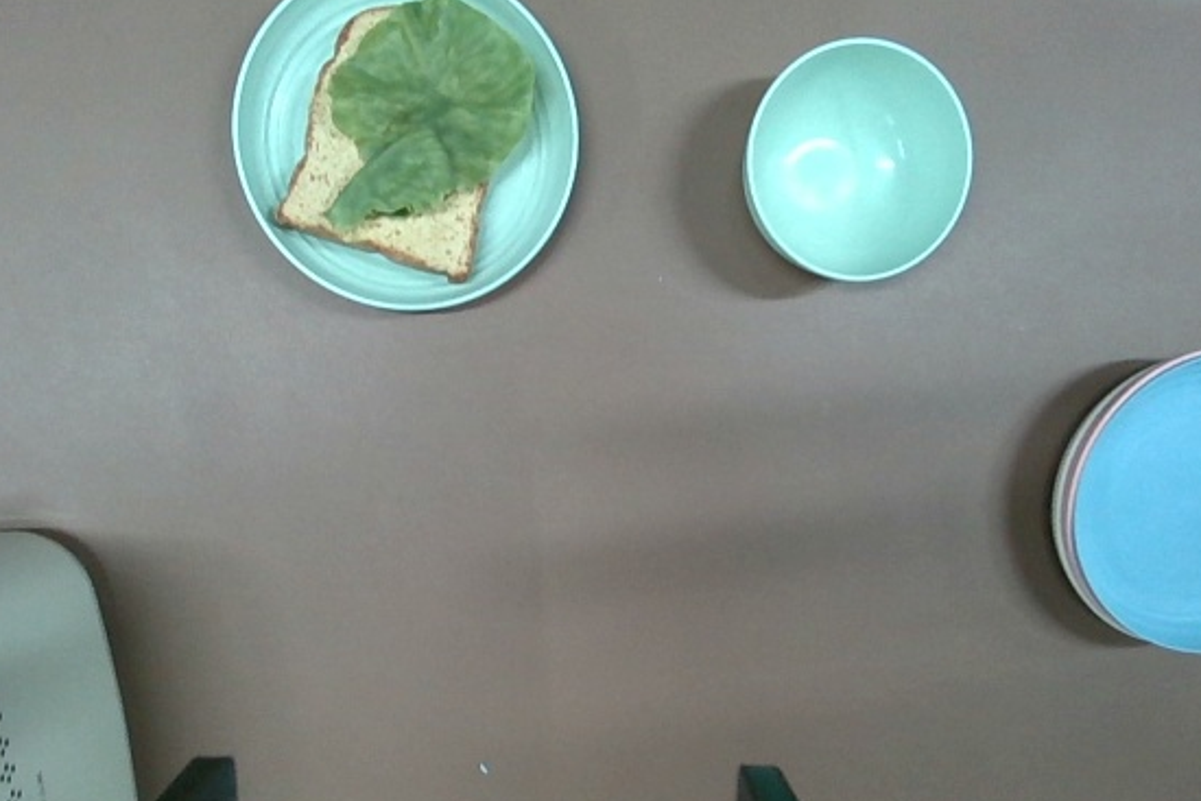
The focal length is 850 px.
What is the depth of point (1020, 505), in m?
0.574
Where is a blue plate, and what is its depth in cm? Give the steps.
Position in the image: (1169, 505)
Edges: (1152, 369), (1152, 640)
Size in pixels = 640 - 369 = 271 px
True size ≈ 18.5 cm
Distance from the camera = focal length × true size / size in pixels = 850 × 18.5 / 271 = 58.0 cm
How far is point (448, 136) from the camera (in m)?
0.484
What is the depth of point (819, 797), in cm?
58.7
